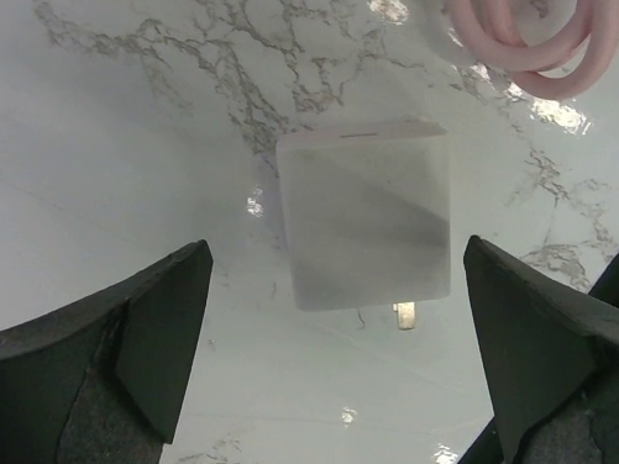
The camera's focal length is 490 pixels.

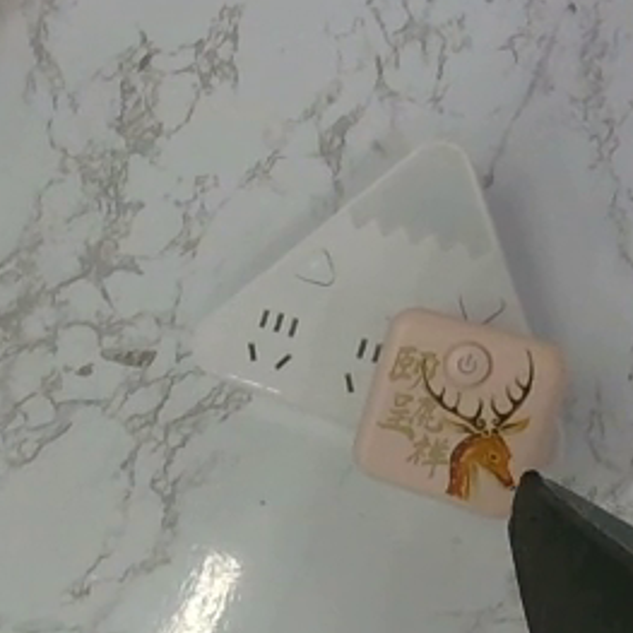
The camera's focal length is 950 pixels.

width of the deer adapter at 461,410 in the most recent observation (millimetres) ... 57
